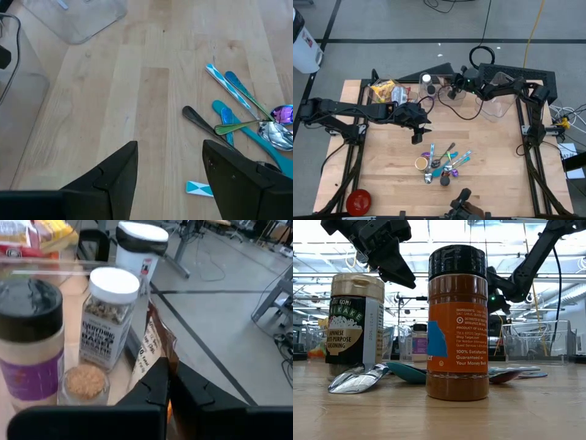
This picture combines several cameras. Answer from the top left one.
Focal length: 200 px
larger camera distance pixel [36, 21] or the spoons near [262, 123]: pixel [36, 21]
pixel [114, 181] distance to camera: 6.4 centimeters
